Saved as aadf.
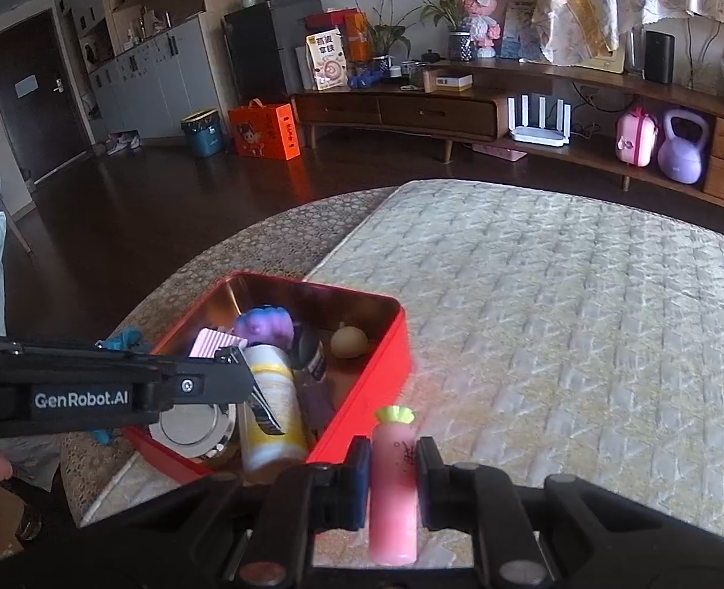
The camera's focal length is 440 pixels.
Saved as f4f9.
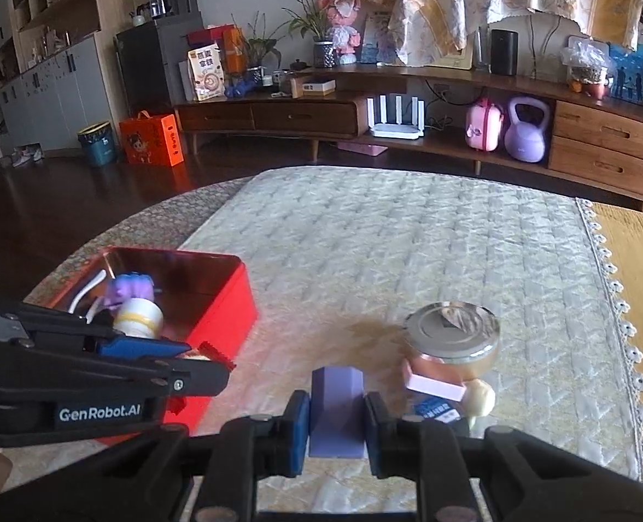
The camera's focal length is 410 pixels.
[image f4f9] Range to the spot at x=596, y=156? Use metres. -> 1.29m.
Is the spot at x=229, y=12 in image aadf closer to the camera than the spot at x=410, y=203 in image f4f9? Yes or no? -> No.
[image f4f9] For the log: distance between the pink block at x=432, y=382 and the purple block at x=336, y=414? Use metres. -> 0.15m.
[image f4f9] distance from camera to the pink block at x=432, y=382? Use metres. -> 0.26m.
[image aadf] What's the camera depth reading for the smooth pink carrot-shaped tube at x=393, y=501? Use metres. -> 0.12m.
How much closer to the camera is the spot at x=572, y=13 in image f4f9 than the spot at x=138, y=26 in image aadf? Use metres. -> 2.02m.
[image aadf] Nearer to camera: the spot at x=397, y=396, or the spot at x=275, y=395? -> The spot at x=275, y=395.
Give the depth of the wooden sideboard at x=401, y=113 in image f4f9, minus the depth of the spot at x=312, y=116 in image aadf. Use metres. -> -0.43m.
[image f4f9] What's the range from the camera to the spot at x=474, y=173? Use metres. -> 1.78m.
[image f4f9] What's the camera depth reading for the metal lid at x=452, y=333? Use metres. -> 0.29m.
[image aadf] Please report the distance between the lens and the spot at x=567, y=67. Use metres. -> 1.48m.
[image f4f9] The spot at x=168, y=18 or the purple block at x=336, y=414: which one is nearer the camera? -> The purple block at x=336, y=414.
